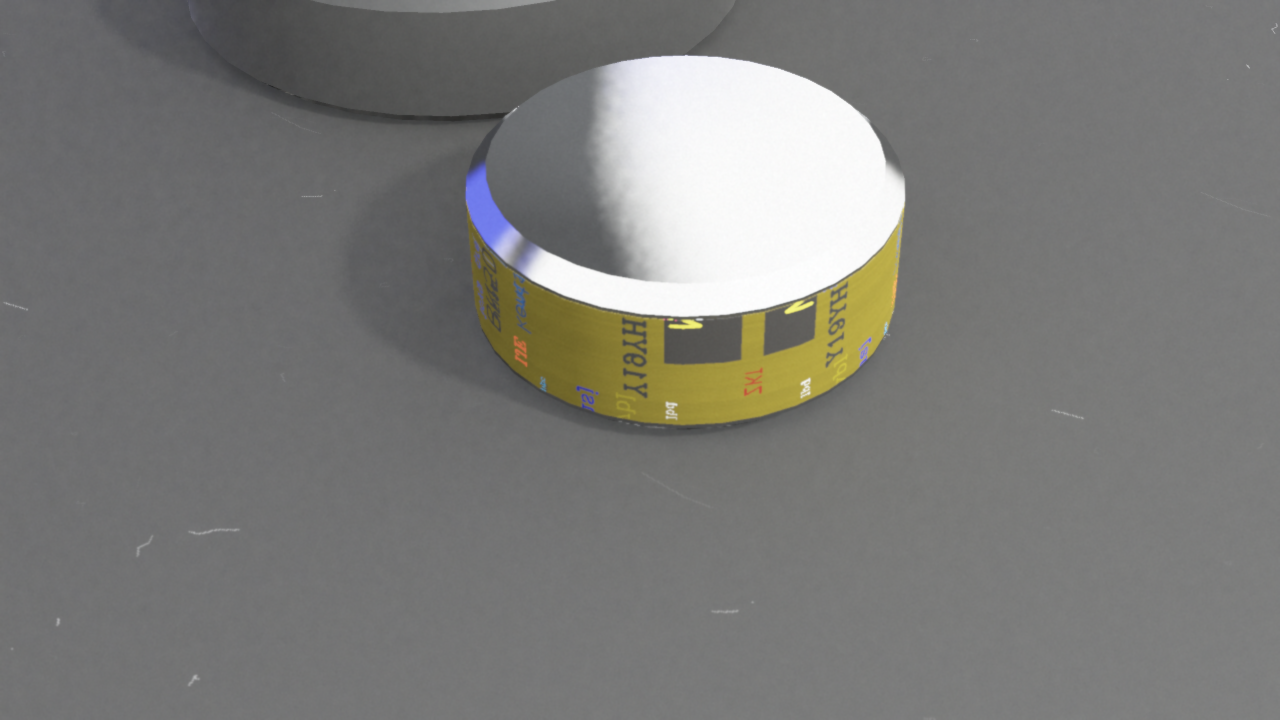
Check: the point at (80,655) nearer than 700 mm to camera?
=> yes
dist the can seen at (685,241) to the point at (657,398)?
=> As the crow flies, the can seen at (685,241) to the point at (657,398) is 29 mm.
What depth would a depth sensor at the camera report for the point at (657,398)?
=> The depth at the point at (657,398) is 340 mm.
